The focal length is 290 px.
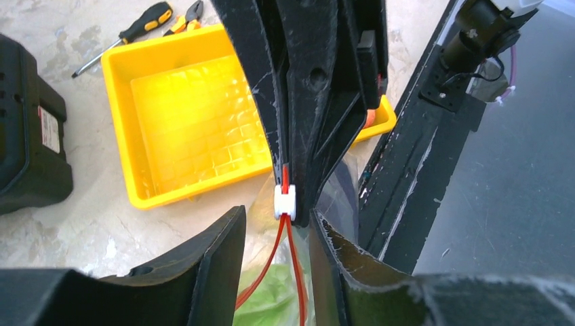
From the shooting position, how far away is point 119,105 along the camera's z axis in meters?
0.394

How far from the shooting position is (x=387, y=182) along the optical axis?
44.7 centimetres

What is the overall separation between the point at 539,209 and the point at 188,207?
53.2 cm

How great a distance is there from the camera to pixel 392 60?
0.531 meters

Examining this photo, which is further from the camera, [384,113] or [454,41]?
[454,41]

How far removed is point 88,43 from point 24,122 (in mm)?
237

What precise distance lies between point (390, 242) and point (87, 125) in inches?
19.13

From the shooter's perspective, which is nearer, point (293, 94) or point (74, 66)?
point (293, 94)

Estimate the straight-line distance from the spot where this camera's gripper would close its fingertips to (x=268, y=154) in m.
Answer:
0.304

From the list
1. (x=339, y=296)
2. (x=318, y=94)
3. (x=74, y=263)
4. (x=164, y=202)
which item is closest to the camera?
(x=339, y=296)

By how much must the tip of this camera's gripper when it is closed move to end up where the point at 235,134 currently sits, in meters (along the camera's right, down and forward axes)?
(-0.079, -0.071, 0.307)

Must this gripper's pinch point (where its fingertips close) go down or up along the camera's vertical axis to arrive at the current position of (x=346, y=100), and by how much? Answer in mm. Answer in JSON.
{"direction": "up", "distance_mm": 59}

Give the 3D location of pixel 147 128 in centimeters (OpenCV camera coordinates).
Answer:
(-22.1, -5.6, 44.7)

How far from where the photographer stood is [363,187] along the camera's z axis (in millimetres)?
445

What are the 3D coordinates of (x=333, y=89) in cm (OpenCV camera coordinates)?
(2.3, -4.1, 15.9)

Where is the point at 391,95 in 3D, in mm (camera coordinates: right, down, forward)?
(174, -119, 505)

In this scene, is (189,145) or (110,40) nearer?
(189,145)

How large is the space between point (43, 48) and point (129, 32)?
5.69 inches

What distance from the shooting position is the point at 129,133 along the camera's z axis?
39.6 cm

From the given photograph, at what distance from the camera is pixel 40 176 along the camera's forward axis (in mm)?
334

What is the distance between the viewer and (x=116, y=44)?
487mm

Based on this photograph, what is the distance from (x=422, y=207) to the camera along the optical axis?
0.436 metres

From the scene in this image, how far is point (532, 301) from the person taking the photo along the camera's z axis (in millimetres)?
31

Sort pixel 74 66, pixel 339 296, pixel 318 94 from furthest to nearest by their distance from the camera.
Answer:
pixel 74 66 > pixel 318 94 > pixel 339 296

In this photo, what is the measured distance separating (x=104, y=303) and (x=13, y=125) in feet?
1.269

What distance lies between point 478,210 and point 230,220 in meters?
0.447

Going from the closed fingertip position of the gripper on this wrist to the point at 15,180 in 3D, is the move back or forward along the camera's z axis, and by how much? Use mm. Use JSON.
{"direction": "forward", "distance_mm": 153}
